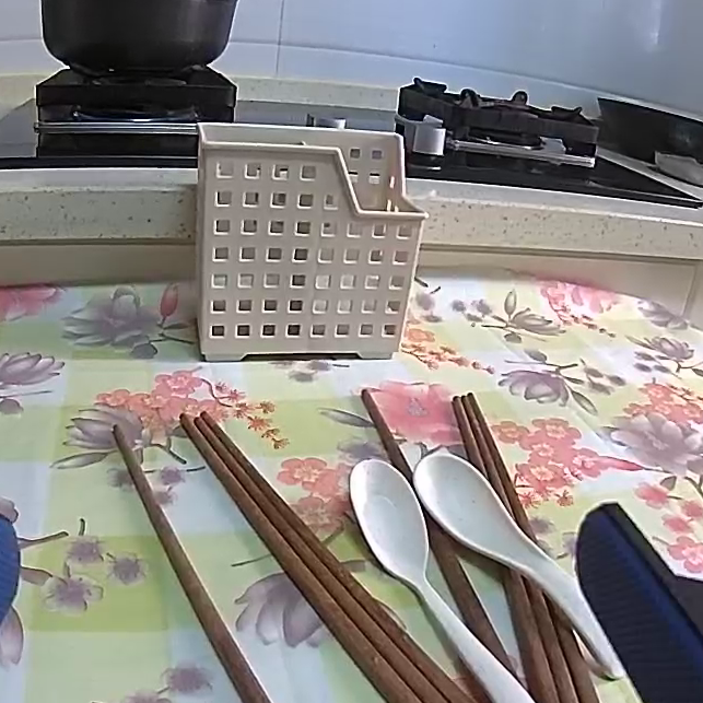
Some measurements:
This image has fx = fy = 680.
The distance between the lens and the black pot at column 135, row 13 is 620 millimeters.
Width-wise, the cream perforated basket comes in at 144 millimeters.
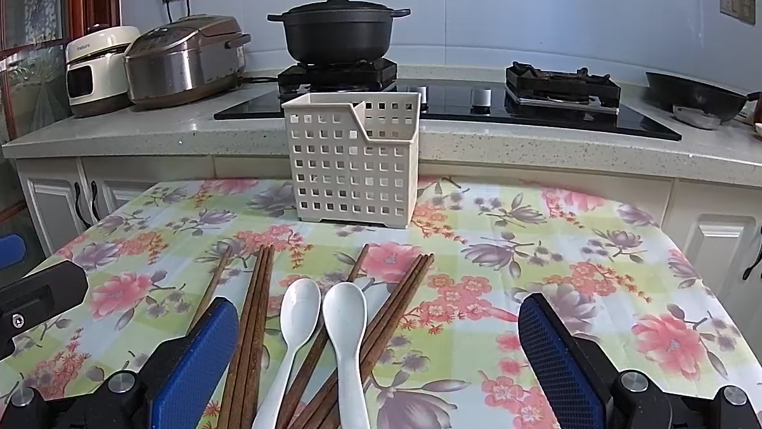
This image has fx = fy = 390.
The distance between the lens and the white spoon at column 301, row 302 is 312 millimeters.
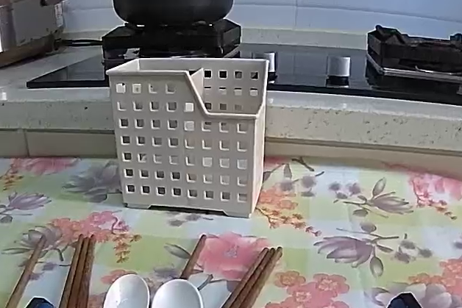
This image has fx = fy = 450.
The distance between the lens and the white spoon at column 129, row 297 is 312 millimeters.
